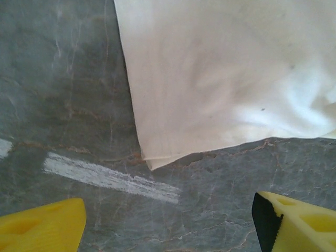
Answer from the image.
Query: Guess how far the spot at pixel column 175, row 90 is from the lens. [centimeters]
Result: 14.9 cm.
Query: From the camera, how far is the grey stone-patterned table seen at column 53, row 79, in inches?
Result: 4.9 in.
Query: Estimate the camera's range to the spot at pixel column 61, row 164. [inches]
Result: 5.6 in.
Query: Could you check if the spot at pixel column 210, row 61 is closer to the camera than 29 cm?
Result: Yes.
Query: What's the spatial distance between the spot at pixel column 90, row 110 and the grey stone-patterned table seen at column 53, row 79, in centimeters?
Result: 2.9 cm.
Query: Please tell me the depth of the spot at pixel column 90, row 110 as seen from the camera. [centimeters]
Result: 13.7 cm.
